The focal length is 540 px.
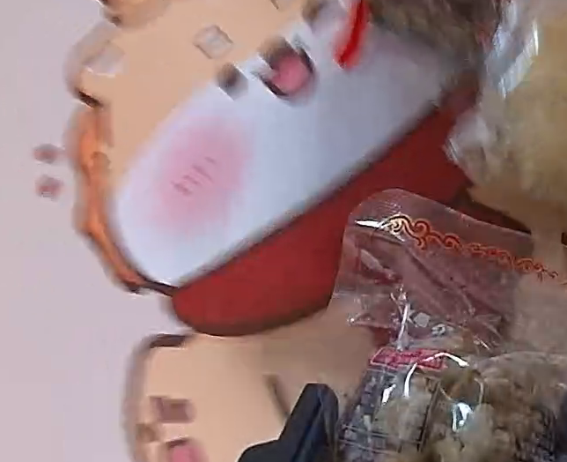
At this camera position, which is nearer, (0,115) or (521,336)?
(521,336)

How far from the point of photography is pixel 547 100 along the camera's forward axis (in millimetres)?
100

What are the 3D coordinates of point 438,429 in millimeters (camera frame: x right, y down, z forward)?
(27, 37, 92)

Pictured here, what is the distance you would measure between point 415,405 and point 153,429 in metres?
0.101

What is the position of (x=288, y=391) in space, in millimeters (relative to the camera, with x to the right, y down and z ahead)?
(0, 47, 157)

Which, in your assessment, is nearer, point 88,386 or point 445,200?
point 445,200

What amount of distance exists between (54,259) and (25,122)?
0.201ft

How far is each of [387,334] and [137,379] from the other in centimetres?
9.3

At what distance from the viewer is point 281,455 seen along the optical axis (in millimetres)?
89

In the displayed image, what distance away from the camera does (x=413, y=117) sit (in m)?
0.162

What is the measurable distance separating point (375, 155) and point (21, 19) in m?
0.183

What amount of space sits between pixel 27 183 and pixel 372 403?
0.161m

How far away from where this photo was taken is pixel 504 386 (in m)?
0.090

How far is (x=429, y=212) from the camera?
122mm

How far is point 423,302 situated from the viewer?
0.369ft

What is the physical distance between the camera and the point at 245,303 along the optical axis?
0.542 feet

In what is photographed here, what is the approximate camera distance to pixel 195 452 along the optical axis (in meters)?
0.161

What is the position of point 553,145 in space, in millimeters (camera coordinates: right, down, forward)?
(54, -18, 99)

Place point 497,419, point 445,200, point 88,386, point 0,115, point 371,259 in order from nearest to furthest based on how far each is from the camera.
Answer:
1. point 497,419
2. point 371,259
3. point 445,200
4. point 88,386
5. point 0,115

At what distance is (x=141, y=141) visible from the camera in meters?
0.186

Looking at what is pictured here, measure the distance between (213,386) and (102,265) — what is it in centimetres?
5.7

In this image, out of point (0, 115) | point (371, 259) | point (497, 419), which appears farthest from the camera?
point (0, 115)

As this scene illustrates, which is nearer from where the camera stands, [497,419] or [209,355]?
[497,419]
